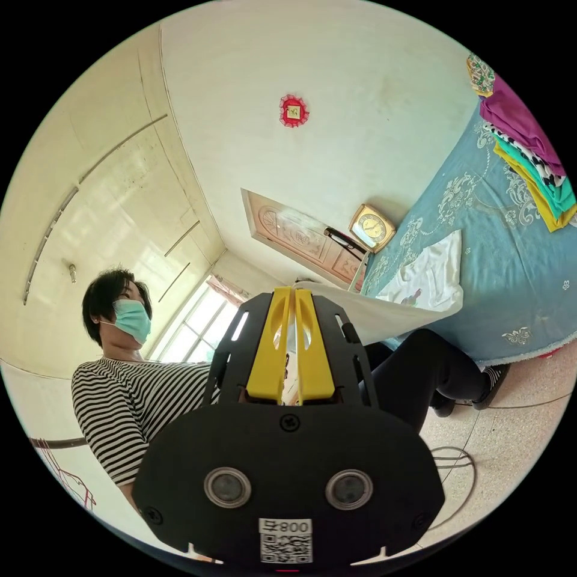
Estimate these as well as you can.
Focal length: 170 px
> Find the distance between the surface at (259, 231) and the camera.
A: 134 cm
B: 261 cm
B: 261 cm
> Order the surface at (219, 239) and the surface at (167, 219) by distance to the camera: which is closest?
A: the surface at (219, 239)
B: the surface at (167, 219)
B: the surface at (167, 219)
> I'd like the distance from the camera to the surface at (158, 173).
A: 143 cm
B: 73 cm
A: 143 cm
